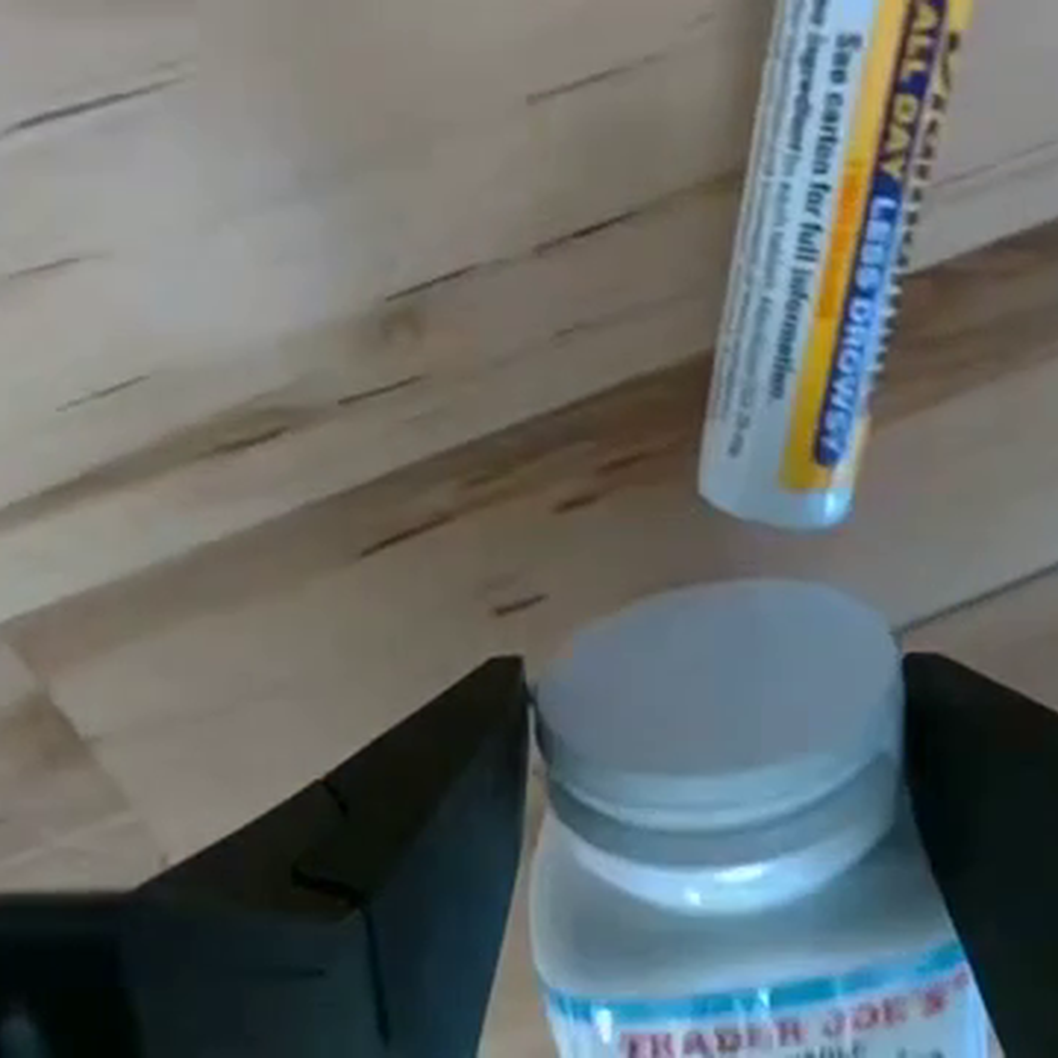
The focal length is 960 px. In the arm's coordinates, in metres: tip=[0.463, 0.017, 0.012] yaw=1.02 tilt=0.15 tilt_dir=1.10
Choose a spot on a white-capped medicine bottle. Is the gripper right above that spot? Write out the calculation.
White-capped medicine bottle: at (715, 721)
Going straight down, the gripper lands at: (730, 691)
Error right in the image: about -0.005 m
Error up in the image: about 0.005 m, ignoring height (the point only appears below the landing spot because of the viewpoint)
Image right, in the arm's axes = (cos(yaw), sin(yaw)) = (cos(1.02), sin(1.02)) = (0.523, 0.852)
Image up, in the arm's axes = (-sin(yaw), cos(yaw)) = (-0.852, 0.523)
Move = error right * image right + error up * image up = -0.005 * (0.523, 0.852) + 0.005 * (-0.852, 0.523) = (-0.007, -0.002) m
New position = tip + move = (0.463, 0.017) + (-0.007, -0.002) = (0.456, 0.015) m
Length of the move = sqrt((-0.007)^2 + (-0.002)^2) = 0.007 m
Lined up (within 0.02 m)? 0.007 < 0.02, so yes
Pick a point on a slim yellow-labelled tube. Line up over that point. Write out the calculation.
Slim yellow-labelled tube: at (824, 265)
Going straight down, the gripper lands at: (730, 691)
Error right in the image: about 0.006 m
Error up in the image: about 0.047 m
Image right, in the arm's axes = (cos(yaw), sin(yaw)) = (cos(1.02), sin(1.02)) = (0.523, 0.852)
Image up, in the arm's axes = (-sin(yaw), cos(yaw)) = (-0.852, 0.523)
Move = error right * image right + error up * image up = 0.006 * (0.523, 0.852) + 0.047 * (-0.852, 0.523) = (-0.037, 0.030) m
New position = tip + move = (0.463, 0.017) + (-0.037, 0.030) = (0.426, 0.047) m
Length of the move = sqrt((-0.037)^2 + 0.030^2) = 0.048 m
Already lined up (within 0.02 m)? 0.048 >= 0.02, so no
